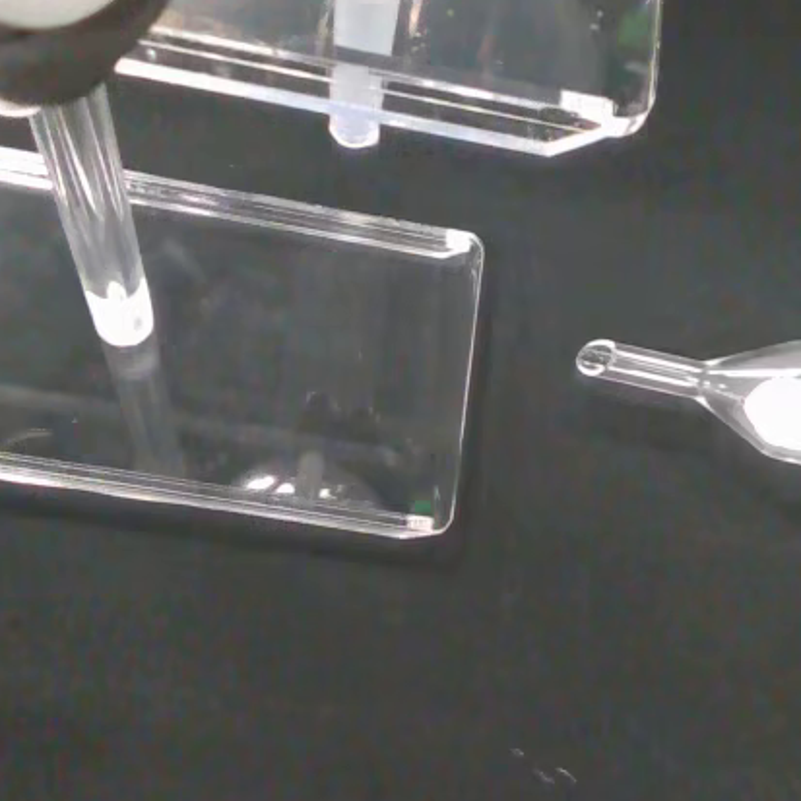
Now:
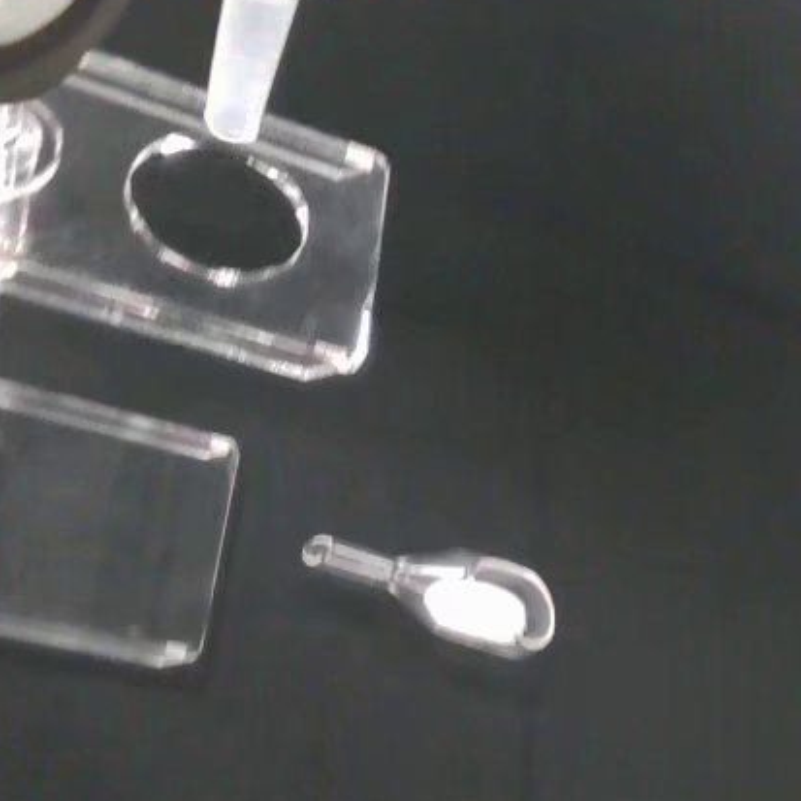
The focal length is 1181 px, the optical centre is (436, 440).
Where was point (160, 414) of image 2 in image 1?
[376, 207]
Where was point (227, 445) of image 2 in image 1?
[468, 238]
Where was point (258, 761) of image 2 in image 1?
[544, 643]
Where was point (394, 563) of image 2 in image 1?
[702, 368]
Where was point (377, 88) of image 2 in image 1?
out of view
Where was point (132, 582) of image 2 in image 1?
[364, 428]
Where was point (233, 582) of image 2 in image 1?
[490, 415]
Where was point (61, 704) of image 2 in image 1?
[294, 589]
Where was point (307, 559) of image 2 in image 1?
[582, 371]
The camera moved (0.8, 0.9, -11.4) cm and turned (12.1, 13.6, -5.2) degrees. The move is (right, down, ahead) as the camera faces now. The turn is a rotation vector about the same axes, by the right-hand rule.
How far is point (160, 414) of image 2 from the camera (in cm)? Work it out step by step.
In image 1: (376, 207)
Lens distortion: small
With the camera's turn undone = (376, 207) rotated by (-12.1, -13.6, 5.2) degrees = (100, 439)
Disparity in x = 100 - 160 = -60 px
Pixels from centre = 100 - 436 = -336 px
Depth = (focal length × move right - pixels from centre × move ahead) / disparity = (1181 × 0.8 - (-336) × (-11.4)) / (-60) = (944.8 - 3830.4) / (-60) = -2885.6 / (-60) = 48.1 cm
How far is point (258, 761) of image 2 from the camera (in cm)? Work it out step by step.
In image 1: (544, 643)
Lens distortion: small
With the camera's turn undone = (544, 643) rotated by (-12.1, -13.6, 5.2) degrees = (227, 914)
Disparity in y = 914 - 761 = 153 px
Pixels from centre = 914 - 440 = 474 px
Depth = (focal length × move down - pixels from centre × move ahead) / disparity = (1181 × 0.9 - 474 × (-11.4)) / 153 = (1062.9 - (-5403.6)) / 153 = 6466.5 / 153 = 42.3 cm
